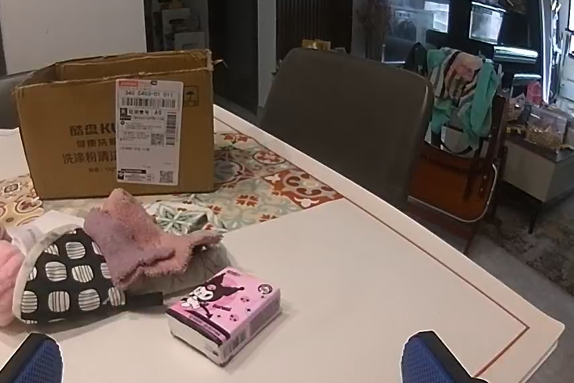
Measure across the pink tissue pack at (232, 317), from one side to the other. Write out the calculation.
Real span ≈ 5.5 cm
Edges: (200, 285), (252, 338)
Span in the image = sqrt((252 - 200)^2 + (338 - 285)^2) = 74 px
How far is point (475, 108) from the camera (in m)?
1.191
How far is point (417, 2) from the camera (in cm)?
284.6
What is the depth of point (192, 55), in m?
0.542
